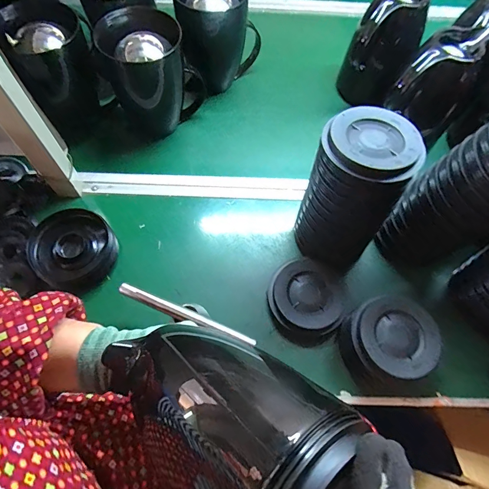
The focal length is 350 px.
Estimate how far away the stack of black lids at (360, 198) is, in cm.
50.7
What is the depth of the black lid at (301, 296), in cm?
54.1
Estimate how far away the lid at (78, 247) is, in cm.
55.1
